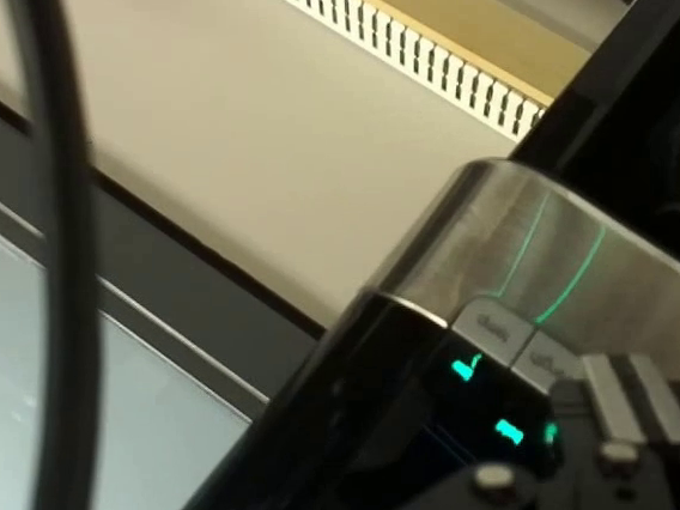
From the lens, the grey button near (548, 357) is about 18.8 cm away.
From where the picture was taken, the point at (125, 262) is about 63.9 cm away.
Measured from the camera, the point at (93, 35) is 71.6 cm away.
